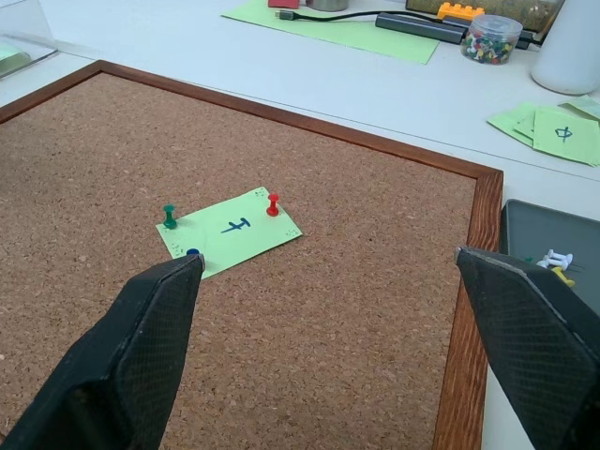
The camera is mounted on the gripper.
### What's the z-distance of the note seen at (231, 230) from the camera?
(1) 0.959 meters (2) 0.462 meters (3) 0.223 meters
(3)

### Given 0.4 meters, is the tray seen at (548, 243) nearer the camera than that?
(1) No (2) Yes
(2)

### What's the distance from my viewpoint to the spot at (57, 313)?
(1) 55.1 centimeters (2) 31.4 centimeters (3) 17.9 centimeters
(3)

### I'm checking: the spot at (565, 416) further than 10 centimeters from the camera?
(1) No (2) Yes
(1)

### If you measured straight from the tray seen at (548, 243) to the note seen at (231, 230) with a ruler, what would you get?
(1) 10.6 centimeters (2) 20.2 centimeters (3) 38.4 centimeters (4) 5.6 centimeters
(2)

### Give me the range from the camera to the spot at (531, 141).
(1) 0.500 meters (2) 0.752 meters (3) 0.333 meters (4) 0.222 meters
(3)

